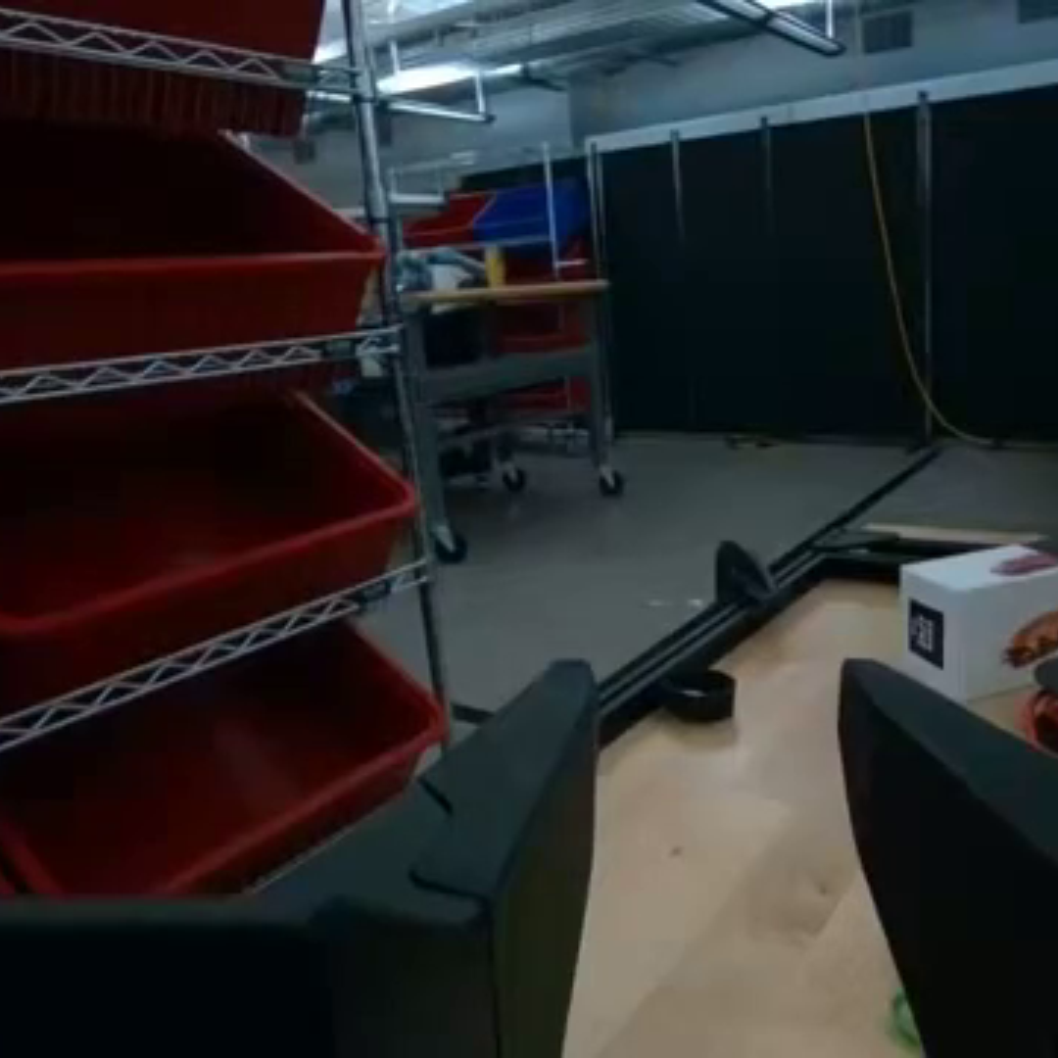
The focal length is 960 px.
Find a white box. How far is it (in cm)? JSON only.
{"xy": [994, 606], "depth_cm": 55.5}
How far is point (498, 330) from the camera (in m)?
4.110
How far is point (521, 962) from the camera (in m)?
0.069
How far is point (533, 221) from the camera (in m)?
4.702
